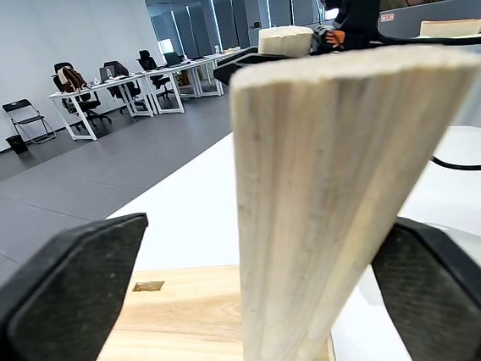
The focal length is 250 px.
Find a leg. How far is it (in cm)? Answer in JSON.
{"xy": [330, 219], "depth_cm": 6.5}
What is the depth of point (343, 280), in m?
0.080
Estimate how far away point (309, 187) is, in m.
0.063
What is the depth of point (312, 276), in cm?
7.7
